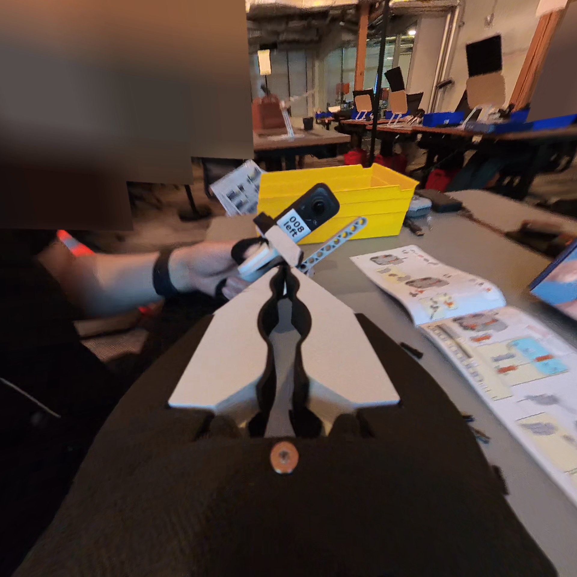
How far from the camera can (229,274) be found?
0.951 ft

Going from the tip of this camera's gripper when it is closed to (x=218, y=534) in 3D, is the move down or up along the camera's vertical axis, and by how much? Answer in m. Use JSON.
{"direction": "down", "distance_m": 0.054}

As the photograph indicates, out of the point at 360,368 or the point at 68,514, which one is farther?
the point at 360,368

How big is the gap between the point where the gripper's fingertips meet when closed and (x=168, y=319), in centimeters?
20.9

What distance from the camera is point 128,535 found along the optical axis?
0.041 m

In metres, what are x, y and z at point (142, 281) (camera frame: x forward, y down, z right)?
(0.313, -0.009, -0.189)

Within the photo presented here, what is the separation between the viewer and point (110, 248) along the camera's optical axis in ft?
7.983

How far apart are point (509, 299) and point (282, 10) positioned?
6806 mm

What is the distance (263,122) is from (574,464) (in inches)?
113.14

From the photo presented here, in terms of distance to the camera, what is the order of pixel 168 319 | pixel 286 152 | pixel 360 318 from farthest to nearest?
pixel 286 152 > pixel 168 319 > pixel 360 318

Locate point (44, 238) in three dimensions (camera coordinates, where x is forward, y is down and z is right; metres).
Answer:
(0.281, -0.059, -0.283)

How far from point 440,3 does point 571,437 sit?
26.031ft

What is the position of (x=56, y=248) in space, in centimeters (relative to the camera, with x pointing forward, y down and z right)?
(30.6, -5.0, -29.4)

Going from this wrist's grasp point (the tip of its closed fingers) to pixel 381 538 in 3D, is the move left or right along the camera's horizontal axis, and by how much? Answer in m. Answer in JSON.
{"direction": "right", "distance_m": 0.017}

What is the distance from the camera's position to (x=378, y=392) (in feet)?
0.219

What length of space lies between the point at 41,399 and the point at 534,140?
2602 mm

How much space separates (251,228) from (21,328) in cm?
43.7

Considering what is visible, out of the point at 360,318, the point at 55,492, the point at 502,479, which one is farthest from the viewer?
the point at 55,492

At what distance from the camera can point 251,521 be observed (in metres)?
0.042

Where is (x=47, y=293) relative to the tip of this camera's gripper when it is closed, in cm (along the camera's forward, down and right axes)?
(8.2, 1.8, -23.3)

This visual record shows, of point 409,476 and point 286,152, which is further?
point 286,152

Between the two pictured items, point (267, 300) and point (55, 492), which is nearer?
point (267, 300)

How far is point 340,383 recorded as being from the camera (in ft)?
0.227

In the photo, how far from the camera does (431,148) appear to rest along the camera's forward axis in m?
2.780

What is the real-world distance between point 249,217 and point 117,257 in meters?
0.365

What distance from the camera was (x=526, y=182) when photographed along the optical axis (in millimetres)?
1851

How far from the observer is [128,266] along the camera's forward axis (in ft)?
1.039
